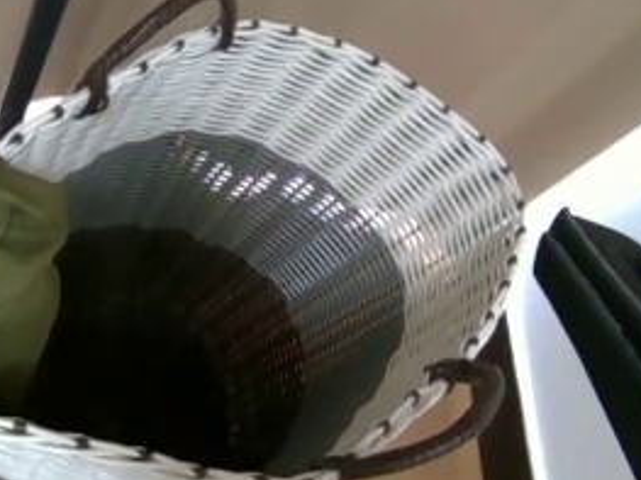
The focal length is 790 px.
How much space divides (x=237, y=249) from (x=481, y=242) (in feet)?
0.888

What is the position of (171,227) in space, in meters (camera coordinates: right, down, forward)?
(-0.160, -0.013, 0.842)

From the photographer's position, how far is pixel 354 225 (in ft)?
2.650

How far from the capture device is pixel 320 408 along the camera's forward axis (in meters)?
0.780

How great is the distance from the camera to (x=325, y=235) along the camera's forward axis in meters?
0.824

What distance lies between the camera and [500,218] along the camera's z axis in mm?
722

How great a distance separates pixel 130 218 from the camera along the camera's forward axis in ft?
2.647

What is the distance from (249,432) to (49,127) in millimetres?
479

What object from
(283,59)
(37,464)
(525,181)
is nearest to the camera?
(37,464)

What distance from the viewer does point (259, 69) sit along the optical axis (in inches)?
26.79

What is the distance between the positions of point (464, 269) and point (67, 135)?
0.365 metres

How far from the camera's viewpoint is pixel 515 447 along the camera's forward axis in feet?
3.469

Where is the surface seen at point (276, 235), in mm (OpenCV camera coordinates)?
(-47, -4, 844)

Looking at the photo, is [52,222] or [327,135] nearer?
[52,222]

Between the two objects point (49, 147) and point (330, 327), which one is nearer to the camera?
point (49, 147)

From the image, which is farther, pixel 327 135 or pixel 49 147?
pixel 327 135

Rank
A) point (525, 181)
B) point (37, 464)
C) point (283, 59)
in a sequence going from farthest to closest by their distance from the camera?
point (525, 181) > point (283, 59) > point (37, 464)

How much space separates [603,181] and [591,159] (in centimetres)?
4.7

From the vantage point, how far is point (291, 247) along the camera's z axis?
846 mm

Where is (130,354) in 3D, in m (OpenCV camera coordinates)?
(-0.215, 0.130, 0.876)

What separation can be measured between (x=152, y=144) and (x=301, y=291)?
0.242m

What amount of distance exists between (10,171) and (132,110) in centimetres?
19.5

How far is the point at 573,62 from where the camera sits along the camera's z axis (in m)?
1.025
